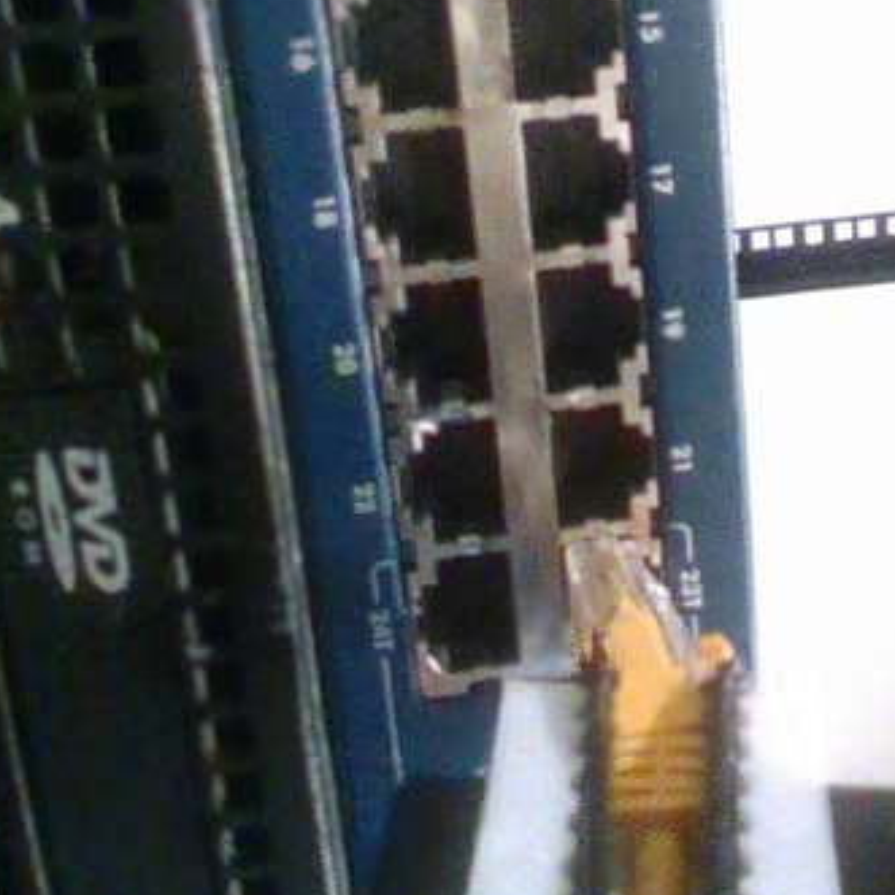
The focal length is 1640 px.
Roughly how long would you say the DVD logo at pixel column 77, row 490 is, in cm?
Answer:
1.3
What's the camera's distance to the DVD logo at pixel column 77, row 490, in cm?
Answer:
14.2
